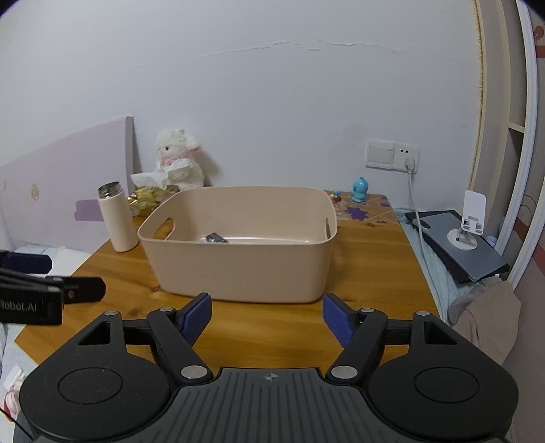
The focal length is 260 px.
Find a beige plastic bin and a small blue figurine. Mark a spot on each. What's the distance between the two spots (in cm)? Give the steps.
Beige plastic bin: pixel (279, 231), depth ≈ 52.6 cm
Small blue figurine: pixel (360, 186), depth ≈ 67.4 cm
Gap across the image ≈ 27.0 cm
Depth gap = 67.4 - 52.6 = 14.8 cm
Distance = sqrt(gap across the image^2 + depth gap^2) = sqrt(27.0^2 + 14.8^2) = 30.8 cm
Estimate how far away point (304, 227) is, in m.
0.51
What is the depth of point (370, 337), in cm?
7.5
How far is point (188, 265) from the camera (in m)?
0.35
